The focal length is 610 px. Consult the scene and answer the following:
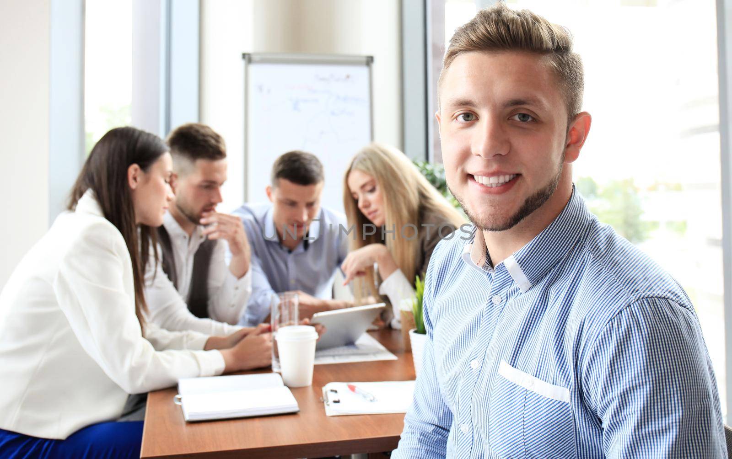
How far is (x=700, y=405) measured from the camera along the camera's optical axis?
2.39ft

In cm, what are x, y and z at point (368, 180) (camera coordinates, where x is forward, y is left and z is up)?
(258, -1, 21)

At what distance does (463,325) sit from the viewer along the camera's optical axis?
3.64ft

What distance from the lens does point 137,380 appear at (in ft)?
4.99

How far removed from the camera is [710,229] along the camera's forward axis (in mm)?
2102

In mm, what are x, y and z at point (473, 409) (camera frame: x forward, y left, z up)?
(989, -174, -293)

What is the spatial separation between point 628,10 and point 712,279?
1.17 metres

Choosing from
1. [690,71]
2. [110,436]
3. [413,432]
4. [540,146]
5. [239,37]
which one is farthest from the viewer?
[239,37]

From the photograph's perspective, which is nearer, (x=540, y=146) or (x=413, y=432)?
(x=540, y=146)

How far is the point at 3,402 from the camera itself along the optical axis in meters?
1.58

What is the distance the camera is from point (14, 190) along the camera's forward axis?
2752 millimetres

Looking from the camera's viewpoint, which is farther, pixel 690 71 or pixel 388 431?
pixel 690 71

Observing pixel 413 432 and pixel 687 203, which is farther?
pixel 687 203

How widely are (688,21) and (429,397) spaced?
182 cm

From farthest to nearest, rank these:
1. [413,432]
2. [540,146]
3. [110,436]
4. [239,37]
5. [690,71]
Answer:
[239,37] > [690,71] > [110,436] > [413,432] > [540,146]

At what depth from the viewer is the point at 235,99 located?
12.7 feet

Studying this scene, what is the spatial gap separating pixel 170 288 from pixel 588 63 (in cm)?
197

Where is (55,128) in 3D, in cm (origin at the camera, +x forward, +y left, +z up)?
(281, 143, 47)

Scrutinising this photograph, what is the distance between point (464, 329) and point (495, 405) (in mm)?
183

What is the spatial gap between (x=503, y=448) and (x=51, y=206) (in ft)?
8.46

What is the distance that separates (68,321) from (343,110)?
8.33ft

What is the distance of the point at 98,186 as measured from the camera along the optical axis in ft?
6.08

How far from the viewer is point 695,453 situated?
0.71 metres
